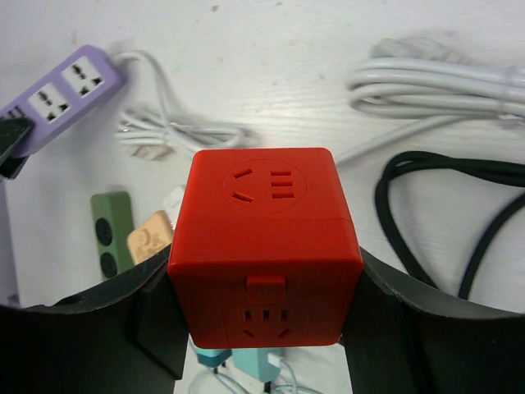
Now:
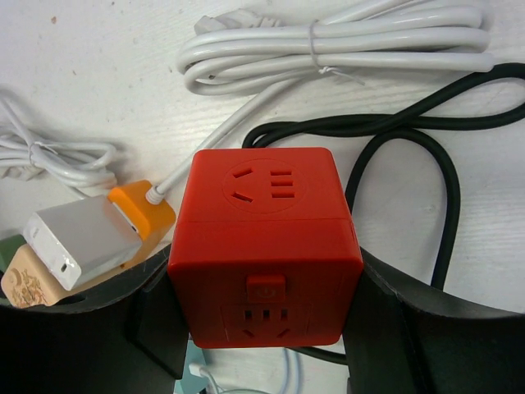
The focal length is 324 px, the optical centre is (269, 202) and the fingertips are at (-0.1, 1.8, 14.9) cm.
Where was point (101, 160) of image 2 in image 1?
[227, 143]
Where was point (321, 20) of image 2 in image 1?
[520, 68]
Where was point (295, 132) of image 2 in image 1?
[444, 166]
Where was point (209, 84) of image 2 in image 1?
[371, 103]
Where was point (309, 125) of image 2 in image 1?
[462, 163]
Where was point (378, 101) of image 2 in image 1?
out of view
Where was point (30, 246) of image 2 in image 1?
[166, 214]
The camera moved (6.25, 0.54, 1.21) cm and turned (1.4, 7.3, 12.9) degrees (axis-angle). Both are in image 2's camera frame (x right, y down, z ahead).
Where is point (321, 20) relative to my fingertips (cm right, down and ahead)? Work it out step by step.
In image 1: (520, 68)
Lens distortion: small
With the camera's turn undone = (520, 68) rotated by (-1.4, -7.3, -12.9) degrees = (427, 44)
Parallax in x = 427 − 321 = 106 px
Pixels from centre = 427 − 269 = 158 px
Depth = (focal length × move right − pixels from centre × move ahead) ÷ parallax = (324 × 6.25 − 158 × 1.21) ÷ 106 = (2025 − 191.18) ÷ 106 = 1833.82 ÷ 106 = 17.3 cm
Right of the camera = (x − centre x) × depth ÷ focal length = (321 − 269) × 17.3 ÷ 324 = 2.8 cm
Down from the camera = (y − centre y) × depth ÷ focal length = (20 − 202) × 17.3 ÷ 324 = -9.7 cm
From the fingertips = (right, down, depth) − fingertips = (2.8, -9.7, 17.3) − (-0.1, 1.8, 14.9) = (2.9, -11.5, 2.4) cm
Between the fingers? no
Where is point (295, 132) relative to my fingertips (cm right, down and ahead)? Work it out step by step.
In image 1: (444, 166)
Lens distortion: small
With the camera's turn undone = (444, 166) rotated by (-1.4, -7.3, -12.9) degrees = (383, 144)
Parallax in x = 383 − 295 = 88 px
Pixels from centre = 383 − 269 = 114 px
Depth = (focal length × move right − pixels from centre × move ahead) ÷ parallax = (324 × 6.25 − 114 × 1.21) ÷ 88 = (2025 − 137.94) ÷ 88 = 1887.06 ÷ 88 = 21.4 cm
Right of the camera = (x − centre x) × depth ÷ focal length = (295 − 269) × 21.4 ÷ 324 = 1.7 cm
Down from the camera = (y − centre y) × depth ÷ focal length = (132 − 202) × 21.4 ÷ 324 = -4.6 cm
From the fingertips = (right, down, depth) − fingertips = (1.7, -4.6, 21.4) − (-0.1, 1.8, 14.9) = (1.8, -6.4, 6.5) cm
Between the fingers? no
